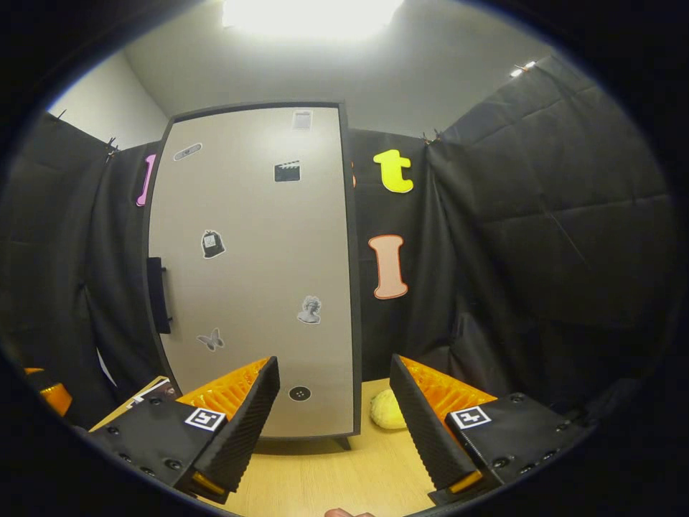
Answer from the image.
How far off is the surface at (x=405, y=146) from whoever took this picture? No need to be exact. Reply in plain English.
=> Estimated at 1.16m.
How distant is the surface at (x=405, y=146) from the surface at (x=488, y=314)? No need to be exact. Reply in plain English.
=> My estimate is 1.08m.
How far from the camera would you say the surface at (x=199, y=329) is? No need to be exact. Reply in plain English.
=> Roughly 0.31m from the viewpoint.
